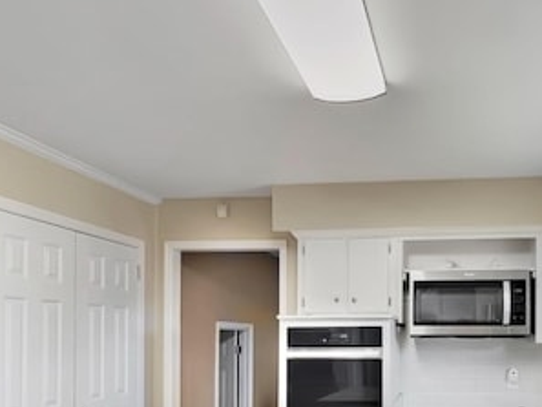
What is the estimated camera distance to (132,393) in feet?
20.6

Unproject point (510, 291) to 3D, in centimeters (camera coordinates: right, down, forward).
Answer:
(145, 54, 597)

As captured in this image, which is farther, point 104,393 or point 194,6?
point 104,393

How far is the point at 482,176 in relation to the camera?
5963 millimetres

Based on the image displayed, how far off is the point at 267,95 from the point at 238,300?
14.8 ft

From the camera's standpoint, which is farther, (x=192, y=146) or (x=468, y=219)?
(x=468, y=219)

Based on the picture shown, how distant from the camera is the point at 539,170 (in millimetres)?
5766

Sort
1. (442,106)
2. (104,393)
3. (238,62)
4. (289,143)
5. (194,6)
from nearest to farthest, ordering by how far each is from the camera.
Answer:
(194,6) < (238,62) < (442,106) < (289,143) < (104,393)

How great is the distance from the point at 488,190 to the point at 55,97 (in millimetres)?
3164

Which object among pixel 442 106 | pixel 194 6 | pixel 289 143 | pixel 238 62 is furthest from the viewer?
pixel 289 143

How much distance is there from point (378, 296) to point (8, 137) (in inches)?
105

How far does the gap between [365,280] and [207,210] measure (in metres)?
1.30

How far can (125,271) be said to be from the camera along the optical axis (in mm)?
6190

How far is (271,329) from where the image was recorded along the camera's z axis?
853 cm

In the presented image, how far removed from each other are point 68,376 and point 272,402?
3768mm

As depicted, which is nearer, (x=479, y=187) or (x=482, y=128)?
(x=482, y=128)

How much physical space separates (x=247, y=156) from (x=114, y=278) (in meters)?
1.36

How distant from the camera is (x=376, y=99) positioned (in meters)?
3.94

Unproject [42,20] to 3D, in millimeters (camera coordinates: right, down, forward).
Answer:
(-680, -544, 2870)

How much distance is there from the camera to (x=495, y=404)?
6.28 meters

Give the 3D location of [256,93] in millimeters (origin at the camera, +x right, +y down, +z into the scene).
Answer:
(-59, -429, 3819)

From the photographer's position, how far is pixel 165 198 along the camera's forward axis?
6792 mm

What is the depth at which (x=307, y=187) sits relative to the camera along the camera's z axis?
6.23 metres
